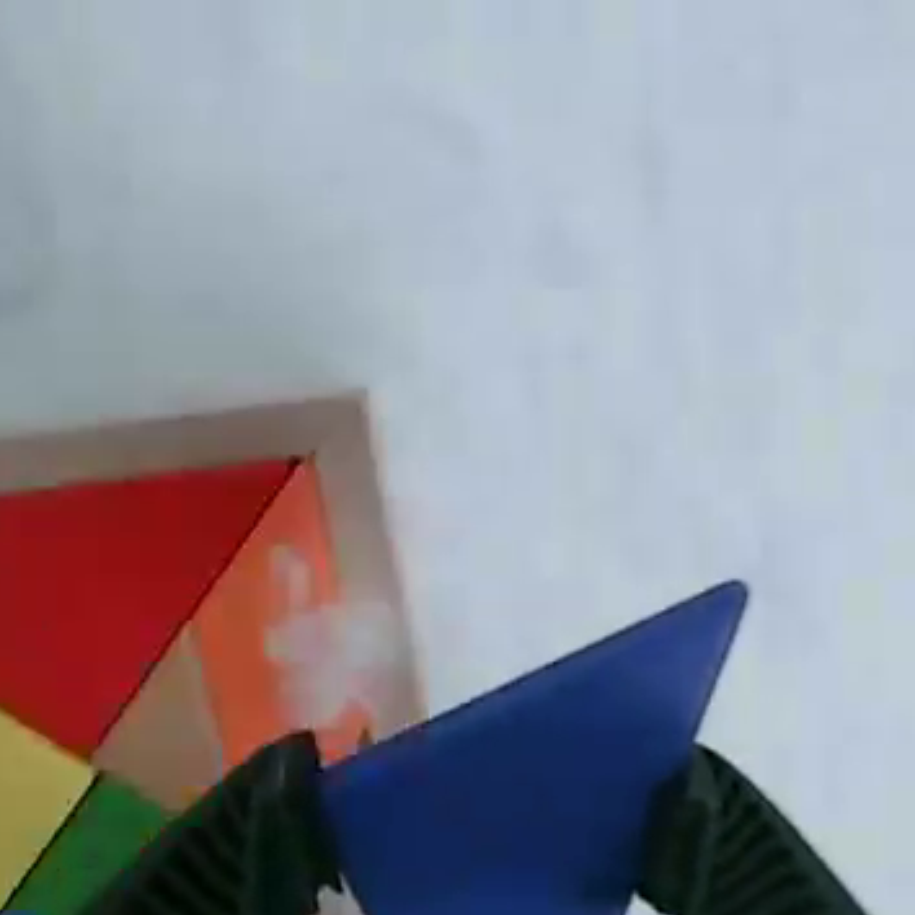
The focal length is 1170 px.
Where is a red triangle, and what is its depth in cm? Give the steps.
Pixel: (47, 595)
Opposite edges: (11, 496), (41, 731)
Size in the image = sqrt((41 - 11)^2 + (731 - 496)^2) = 237 px
Real size: about 4.5 cm
Distance = focal length * real size / size in the image = 1170 * 4.5 / 237 = 22.2 cm
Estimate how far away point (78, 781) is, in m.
0.221
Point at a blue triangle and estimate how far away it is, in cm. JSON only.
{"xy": [489, 825], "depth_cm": 12.5}
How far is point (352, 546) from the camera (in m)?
0.206
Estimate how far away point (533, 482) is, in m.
0.200
